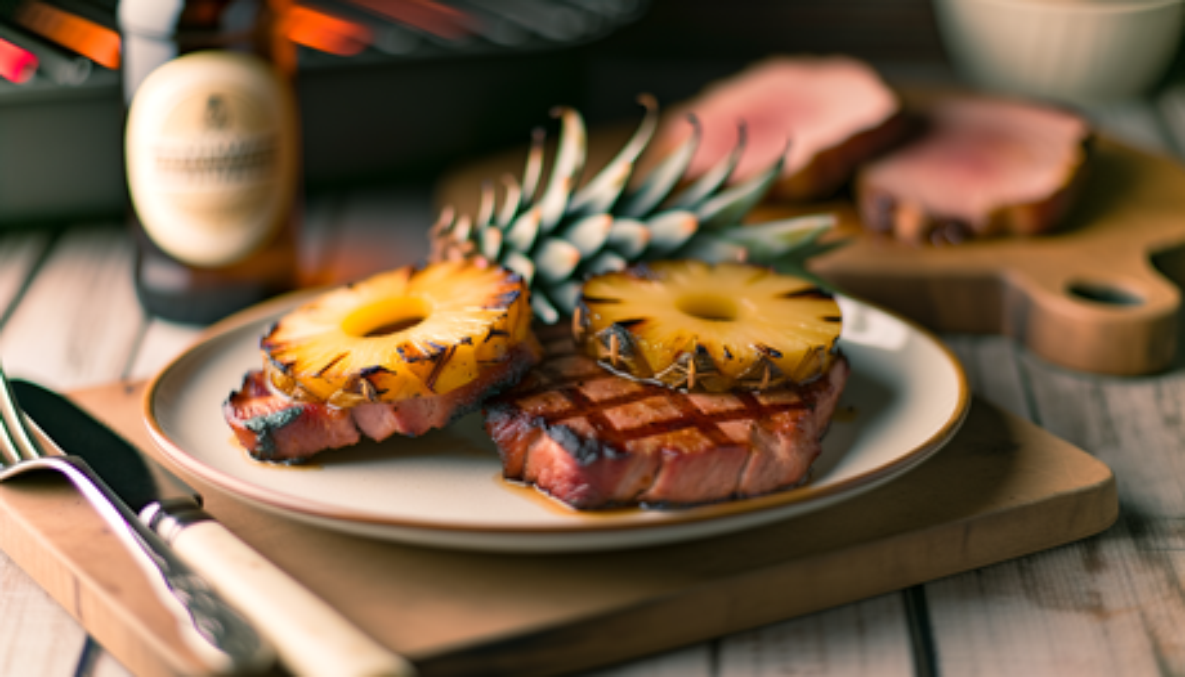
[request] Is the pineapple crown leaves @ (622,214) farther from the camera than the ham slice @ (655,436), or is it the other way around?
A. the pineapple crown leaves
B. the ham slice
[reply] A
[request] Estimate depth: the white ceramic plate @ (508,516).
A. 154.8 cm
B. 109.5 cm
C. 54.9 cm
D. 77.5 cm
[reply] C
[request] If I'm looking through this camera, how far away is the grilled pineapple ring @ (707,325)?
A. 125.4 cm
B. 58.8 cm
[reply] B
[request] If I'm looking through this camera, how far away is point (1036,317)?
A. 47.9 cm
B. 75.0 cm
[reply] B
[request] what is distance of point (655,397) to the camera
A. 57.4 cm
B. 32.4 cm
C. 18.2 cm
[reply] A
